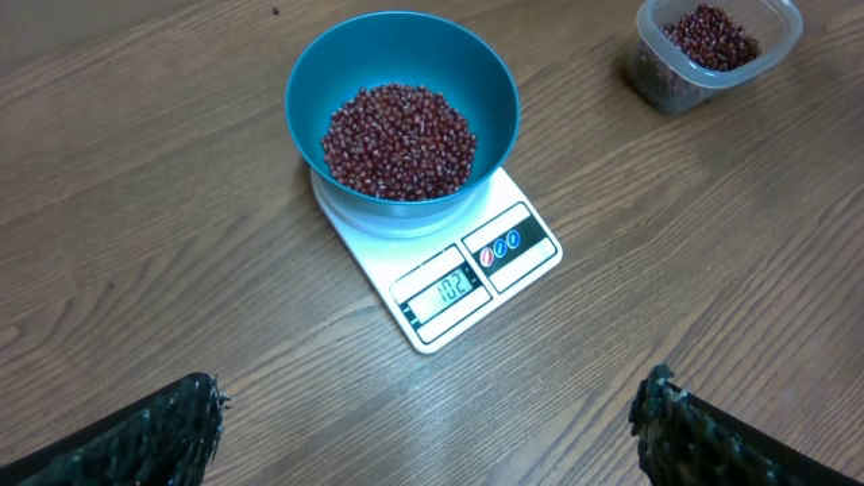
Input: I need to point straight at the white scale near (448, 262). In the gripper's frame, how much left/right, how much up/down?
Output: Right 1.3cm and down 9.7cm
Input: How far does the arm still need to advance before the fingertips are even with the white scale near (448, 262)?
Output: 24.3cm
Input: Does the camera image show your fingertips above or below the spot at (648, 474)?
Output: Above
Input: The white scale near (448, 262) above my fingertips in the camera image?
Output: Yes
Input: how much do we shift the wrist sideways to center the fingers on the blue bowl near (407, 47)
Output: Left 2.2cm
